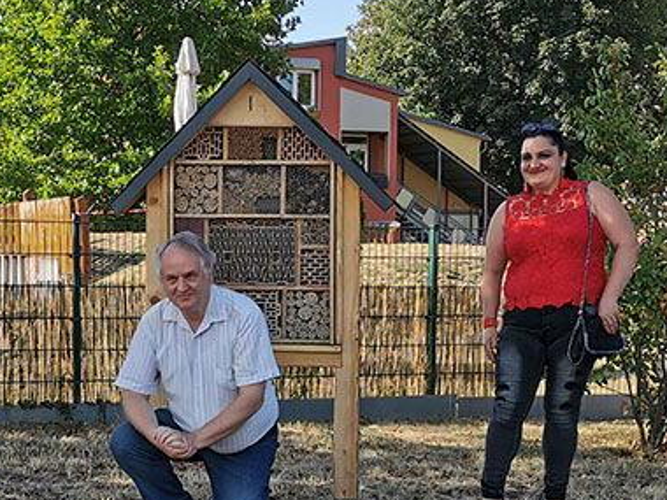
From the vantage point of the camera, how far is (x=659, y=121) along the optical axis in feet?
27.8

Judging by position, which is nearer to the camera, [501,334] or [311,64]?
[501,334]

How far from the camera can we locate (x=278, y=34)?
2793cm

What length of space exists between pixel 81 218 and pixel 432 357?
3176 millimetres

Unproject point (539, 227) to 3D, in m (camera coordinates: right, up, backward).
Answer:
(0.95, 0.10, -5.30)

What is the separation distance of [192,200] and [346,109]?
2817 cm

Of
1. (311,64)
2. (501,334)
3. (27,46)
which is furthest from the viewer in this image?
(311,64)

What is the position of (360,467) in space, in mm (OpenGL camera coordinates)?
(171, -1376, -7086)

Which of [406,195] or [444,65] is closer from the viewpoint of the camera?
[406,195]

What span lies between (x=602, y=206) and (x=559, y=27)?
1399 inches

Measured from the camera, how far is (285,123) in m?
5.80

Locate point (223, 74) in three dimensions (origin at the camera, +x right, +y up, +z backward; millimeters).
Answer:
(-2533, 4039, -25836)

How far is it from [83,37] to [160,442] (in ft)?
67.4

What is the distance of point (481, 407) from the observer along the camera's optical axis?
9.64 meters

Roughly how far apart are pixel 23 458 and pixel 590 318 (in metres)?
3.66

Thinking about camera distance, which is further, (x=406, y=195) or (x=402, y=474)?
(x=406, y=195)

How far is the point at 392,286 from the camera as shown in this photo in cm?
952

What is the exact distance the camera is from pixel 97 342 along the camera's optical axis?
877 cm

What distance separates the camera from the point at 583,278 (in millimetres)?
5281

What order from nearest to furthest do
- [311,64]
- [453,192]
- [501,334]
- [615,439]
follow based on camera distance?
[501,334], [615,439], [311,64], [453,192]

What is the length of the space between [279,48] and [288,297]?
24.4 m

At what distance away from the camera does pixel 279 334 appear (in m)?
5.84

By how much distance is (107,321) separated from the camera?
8796 millimetres
